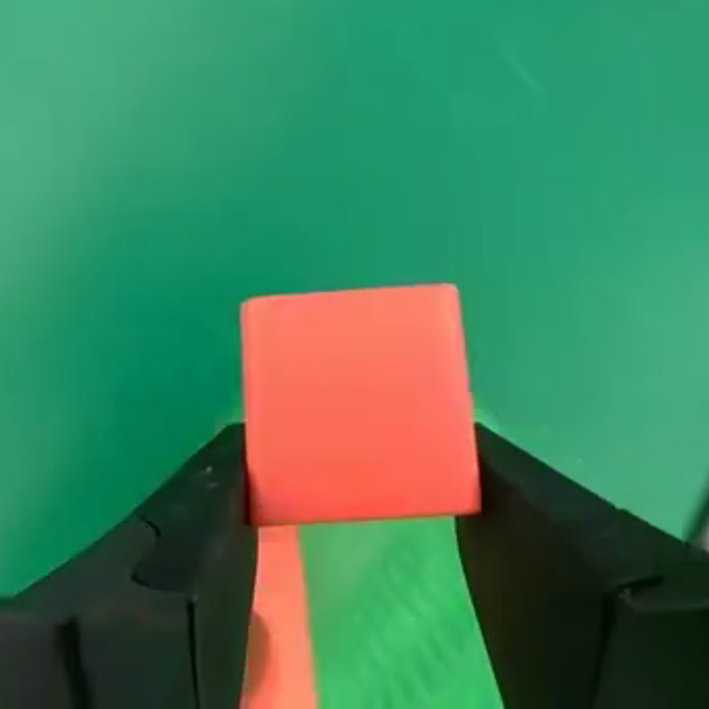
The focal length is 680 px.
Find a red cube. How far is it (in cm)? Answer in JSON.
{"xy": [357, 401], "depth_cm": 9.0}
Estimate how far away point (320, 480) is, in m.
0.09
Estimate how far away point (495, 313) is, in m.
0.21
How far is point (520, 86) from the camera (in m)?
0.20
